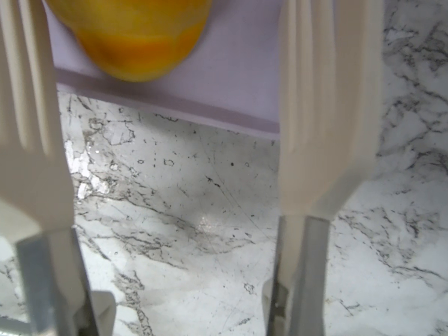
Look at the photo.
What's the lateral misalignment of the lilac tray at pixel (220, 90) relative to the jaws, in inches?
0.6 in to the right
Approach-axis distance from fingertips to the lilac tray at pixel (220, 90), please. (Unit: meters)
0.059 m
